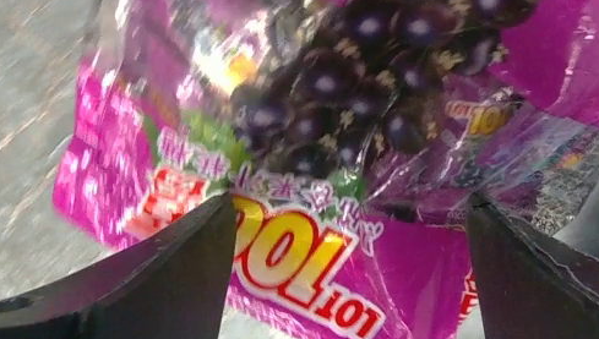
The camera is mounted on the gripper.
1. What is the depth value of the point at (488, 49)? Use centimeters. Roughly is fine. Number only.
12
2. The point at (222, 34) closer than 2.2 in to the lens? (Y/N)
N
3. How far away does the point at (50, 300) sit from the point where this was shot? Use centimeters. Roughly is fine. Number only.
8
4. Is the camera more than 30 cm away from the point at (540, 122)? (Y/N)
N
